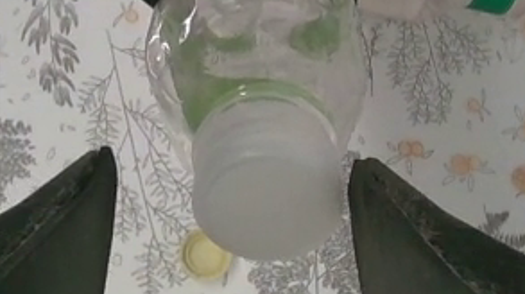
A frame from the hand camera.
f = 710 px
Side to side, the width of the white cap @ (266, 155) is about 0.030 meters.
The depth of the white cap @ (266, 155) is 0.139 meters.
